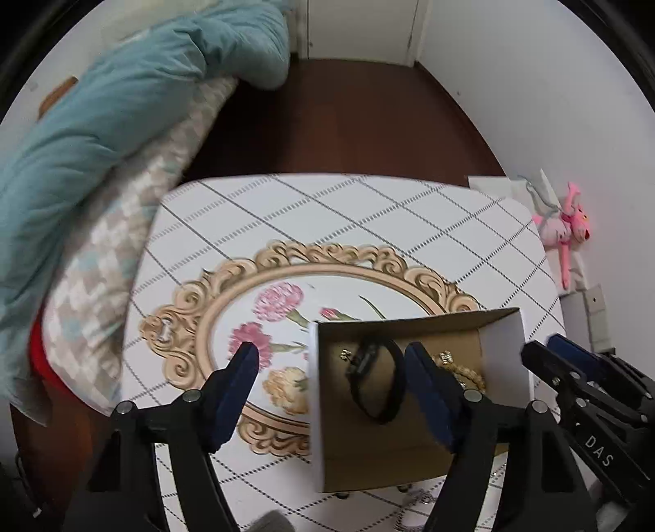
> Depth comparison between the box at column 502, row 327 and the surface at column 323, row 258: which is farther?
the surface at column 323, row 258
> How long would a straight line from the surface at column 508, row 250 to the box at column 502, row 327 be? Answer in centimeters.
14.1 cm
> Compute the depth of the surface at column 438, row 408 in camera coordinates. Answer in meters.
0.070 m
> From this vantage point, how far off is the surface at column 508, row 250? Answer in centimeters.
27.4 cm
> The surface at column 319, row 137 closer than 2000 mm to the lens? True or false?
true
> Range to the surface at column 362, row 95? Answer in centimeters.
116.4 cm
